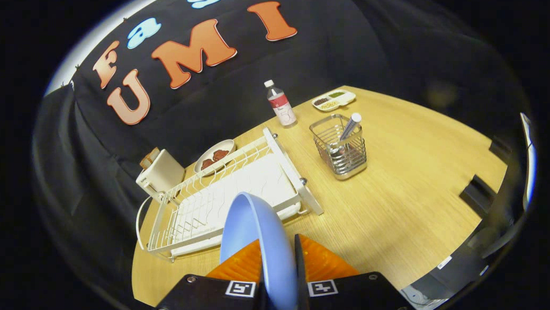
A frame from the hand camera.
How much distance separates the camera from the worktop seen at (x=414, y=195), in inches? About 7.9 in.
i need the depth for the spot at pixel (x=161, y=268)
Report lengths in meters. About 0.276 m.
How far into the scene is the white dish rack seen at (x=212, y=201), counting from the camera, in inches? About 17.1 in.
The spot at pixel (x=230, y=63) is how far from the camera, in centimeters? About 64.5 cm.
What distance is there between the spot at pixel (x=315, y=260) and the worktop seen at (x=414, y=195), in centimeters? About 22.2 cm.
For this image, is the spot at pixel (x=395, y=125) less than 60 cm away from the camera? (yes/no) Yes.
